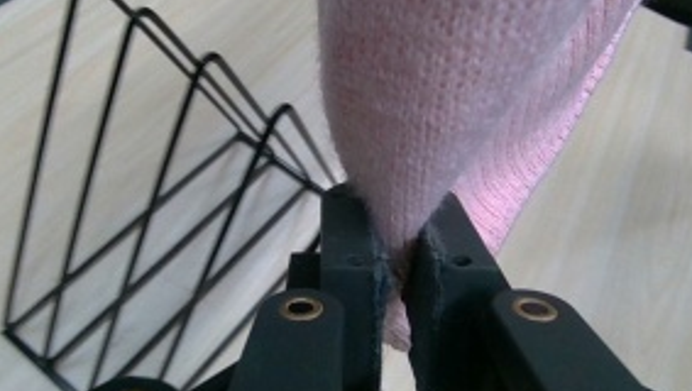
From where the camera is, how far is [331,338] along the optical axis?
0.068 m

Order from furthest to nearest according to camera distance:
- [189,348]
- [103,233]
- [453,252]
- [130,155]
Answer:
1. [130,155]
2. [103,233]
3. [189,348]
4. [453,252]

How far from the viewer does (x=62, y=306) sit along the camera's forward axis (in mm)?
300

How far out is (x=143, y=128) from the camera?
0.377 metres

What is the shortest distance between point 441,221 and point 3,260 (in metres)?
0.307

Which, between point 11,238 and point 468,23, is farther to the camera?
point 11,238

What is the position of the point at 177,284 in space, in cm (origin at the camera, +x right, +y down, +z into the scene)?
(-10.2, 5.4, 31.9)

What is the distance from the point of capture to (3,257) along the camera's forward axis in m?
0.309

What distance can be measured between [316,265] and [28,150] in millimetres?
333

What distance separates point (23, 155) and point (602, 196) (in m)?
0.423

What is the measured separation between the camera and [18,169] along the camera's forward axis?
0.342m

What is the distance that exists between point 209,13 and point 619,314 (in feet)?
1.301

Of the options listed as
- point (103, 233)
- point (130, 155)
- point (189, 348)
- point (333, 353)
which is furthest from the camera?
point (130, 155)

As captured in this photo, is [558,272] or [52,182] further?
[558,272]

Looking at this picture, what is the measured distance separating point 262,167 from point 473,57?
309 mm

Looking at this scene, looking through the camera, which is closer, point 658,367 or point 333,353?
point 333,353

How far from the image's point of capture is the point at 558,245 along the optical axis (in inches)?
15.18

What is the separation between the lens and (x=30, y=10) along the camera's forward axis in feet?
1.369

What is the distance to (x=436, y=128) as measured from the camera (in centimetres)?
8.2

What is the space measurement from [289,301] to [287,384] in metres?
0.017

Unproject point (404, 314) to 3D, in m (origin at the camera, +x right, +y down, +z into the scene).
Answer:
(0.013, 0.026, 0.119)

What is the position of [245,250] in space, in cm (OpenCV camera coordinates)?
(-6.4, 3.5, 33.8)

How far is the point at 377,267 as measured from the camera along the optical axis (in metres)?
0.087
